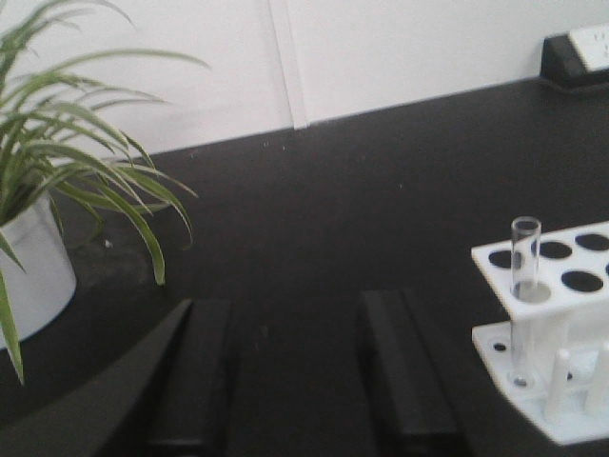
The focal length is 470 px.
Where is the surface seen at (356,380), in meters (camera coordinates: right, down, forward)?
(0.049, 0.138, 0.380)

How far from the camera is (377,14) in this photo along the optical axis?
761 mm

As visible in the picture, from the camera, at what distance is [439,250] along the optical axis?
19.43 inches

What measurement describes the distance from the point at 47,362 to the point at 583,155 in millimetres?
654

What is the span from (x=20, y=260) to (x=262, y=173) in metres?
0.347

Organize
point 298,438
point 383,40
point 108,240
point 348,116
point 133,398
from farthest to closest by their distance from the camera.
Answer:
1. point 348,116
2. point 383,40
3. point 108,240
4. point 298,438
5. point 133,398

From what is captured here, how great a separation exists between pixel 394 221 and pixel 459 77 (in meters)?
0.406

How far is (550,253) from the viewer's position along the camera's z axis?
13.00 inches

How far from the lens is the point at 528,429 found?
0.231ft

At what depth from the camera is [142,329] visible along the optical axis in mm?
472

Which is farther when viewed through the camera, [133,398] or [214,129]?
[214,129]

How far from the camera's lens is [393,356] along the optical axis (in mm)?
92

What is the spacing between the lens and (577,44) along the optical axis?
77.6 cm

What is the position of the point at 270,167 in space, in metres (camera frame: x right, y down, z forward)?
(-0.038, -0.063, 0.722)

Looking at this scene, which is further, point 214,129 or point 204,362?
point 214,129

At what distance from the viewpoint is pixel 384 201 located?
0.589m

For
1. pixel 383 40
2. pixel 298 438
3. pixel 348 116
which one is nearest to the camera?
pixel 298 438

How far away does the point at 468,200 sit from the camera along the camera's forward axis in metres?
0.561

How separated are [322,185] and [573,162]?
0.314 meters

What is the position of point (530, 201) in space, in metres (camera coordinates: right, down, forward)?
(0.266, -0.008, 0.538)

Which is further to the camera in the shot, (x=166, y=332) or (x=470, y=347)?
(x=470, y=347)

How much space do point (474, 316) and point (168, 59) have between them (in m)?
0.610

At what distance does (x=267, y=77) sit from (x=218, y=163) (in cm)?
17.1
